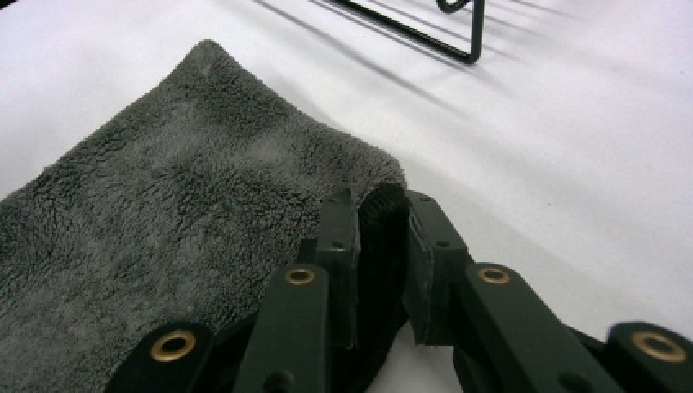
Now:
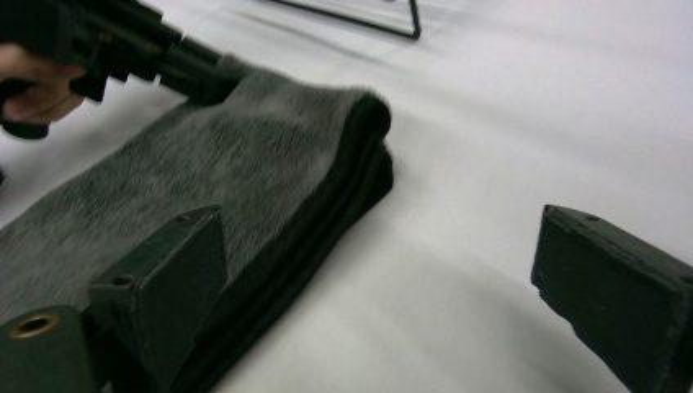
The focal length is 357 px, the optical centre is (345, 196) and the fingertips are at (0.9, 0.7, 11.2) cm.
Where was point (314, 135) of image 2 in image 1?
[326, 218]
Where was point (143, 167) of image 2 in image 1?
[76, 223]
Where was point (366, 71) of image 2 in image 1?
[399, 100]
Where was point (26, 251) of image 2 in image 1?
out of view
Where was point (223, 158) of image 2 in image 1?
[192, 232]
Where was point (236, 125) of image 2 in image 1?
[213, 178]
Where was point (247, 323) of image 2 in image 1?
out of view
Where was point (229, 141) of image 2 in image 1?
[201, 206]
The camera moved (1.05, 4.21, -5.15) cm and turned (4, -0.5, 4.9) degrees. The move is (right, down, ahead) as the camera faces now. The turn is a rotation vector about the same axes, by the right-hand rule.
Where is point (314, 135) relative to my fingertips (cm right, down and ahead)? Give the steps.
Same point in image 1: (326, 218)
Lens distortion: small
Without the rotation = (326, 218) rotated by (-4, 0.5, -4.9) degrees = (332, 245)
Disparity in y = 245 - 135 = 110 px
Pixels from centre = 245 - 196 = 49 px
Depth = (focal length * move down - pixels from centre * move ahead) / disparity = (357 * 4.21 - 49 * (-5.15)) / 110 = (1502.97 - (-252.35)) / 110 = 1755.32 / 110 = 16.0 cm
Right of the camera = (x - centre x) * depth / focal length = (314 - 345) * 16.0 / 357 = -1.4 cm
Down from the camera = (y - centre y) * depth / focal length = (135 - 196) * 16.0 / 357 = -2.7 cm
Offset = (right, down, depth) - fingertips = (-1.4, -2.7, 16.0) - (0.9, 0.7, 11.2) = (-2.3, -3.4, 4.8) cm
Between the fingers? no
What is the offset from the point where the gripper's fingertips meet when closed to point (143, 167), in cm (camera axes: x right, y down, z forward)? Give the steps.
Same point in image 1: (76, 223)
Lens distortion: small
Without the rotation = (76, 223) rotated by (-4, 0.5, -4.9) degrees = (83, 271)
Disparity in y = 271 - 167 = 104 px
Pixels from centre = 271 - 196 = 75 px
Depth = (focal length * move down - pixels from centre * move ahead) / disparity = (357 * 4.21 - 75 * (-5.15)) / 104 = (1502.97 - (-386.25)) / 104 = 1889.22 / 104 = 18.2 cm
Right of the camera = (x - centre x) * depth / focal length = (143 - 345) * 18.2 / 357 = -10.3 cm
Down from the camera = (y - centre y) * depth / focal length = (167 - 196) * 18.2 / 357 = -1.5 cm
Offset = (right, down, depth) - fingertips = (-10.3, -1.5, 18.2) - (0.9, 0.7, 11.2) = (-11.2, -2.2, 7.0) cm
Between the fingers? no
